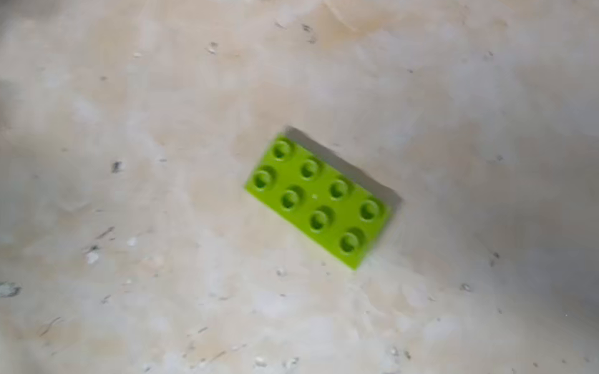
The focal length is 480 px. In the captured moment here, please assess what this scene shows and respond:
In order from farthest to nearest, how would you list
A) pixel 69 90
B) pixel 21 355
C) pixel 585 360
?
pixel 69 90 > pixel 21 355 > pixel 585 360

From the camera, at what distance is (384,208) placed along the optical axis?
0.218m

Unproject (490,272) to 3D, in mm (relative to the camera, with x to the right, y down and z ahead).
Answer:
(78, 32, 219)

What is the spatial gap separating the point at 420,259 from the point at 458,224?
22mm

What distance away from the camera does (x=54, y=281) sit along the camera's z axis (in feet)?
0.796

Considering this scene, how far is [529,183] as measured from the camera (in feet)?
0.732

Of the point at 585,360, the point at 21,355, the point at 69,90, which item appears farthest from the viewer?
the point at 69,90

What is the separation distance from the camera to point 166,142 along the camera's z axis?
0.248 m

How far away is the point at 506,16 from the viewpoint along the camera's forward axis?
0.777 feet

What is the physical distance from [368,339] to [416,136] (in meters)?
0.087

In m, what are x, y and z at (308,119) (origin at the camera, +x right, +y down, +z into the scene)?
(0.003, -0.032, 0.240)

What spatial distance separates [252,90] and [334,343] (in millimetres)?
119

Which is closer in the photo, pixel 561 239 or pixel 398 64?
pixel 561 239

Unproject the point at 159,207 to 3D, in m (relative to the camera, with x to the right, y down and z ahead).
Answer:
(-0.072, 0.009, 0.243)

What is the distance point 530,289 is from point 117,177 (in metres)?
0.197

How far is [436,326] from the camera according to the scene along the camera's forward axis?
0.715ft

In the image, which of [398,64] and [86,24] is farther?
[86,24]

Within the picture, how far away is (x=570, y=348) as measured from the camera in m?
0.211

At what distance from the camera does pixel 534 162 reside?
225 millimetres

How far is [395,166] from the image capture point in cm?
23.1

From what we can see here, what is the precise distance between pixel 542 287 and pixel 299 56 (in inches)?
5.61

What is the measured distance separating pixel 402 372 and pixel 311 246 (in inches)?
2.38
